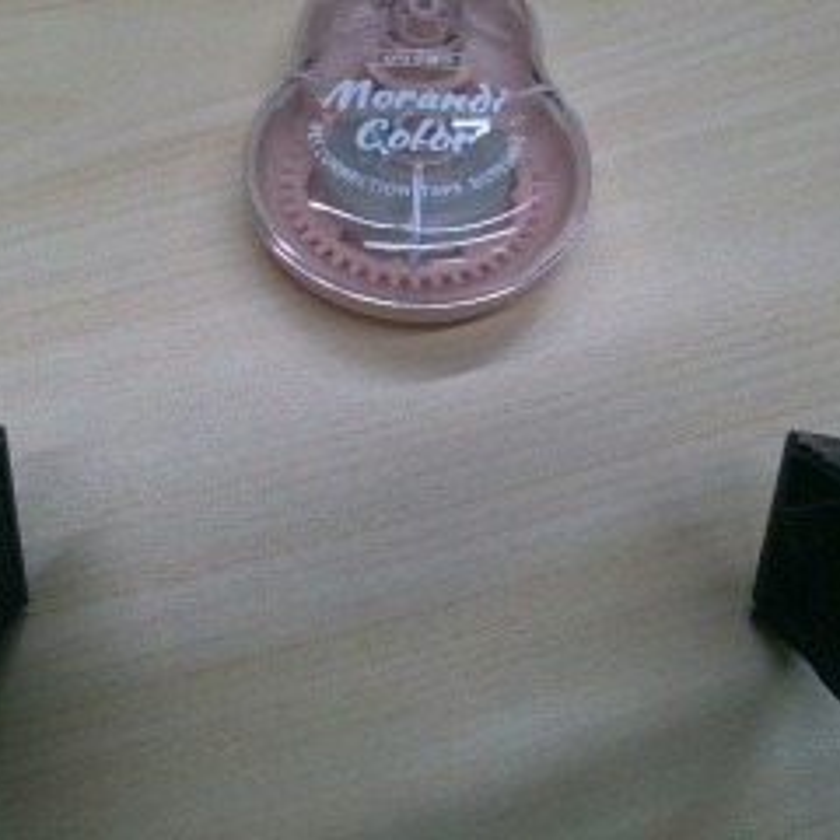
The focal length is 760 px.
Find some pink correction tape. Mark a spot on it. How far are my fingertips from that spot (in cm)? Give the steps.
Where the fingertips would meet: pixel (387, 470), depth ≈ 11.4 cm
Pink correction tape: pixel (418, 166), depth ≈ 10.7 cm
Forward = object depth − fingertip depth = 10.7 − 11.4 = -0.7 cm
Right of the fingertips ≈ 0.4 cm
Down from the fingertips ≈ -4.3 cm
Straight-line distance = √(forward² + right² + down²) = √((-0.7)² + 0.4² + (-4.3)²) = 4.4 cm
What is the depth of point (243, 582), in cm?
9.8
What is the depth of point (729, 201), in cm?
12.5
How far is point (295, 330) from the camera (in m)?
0.115
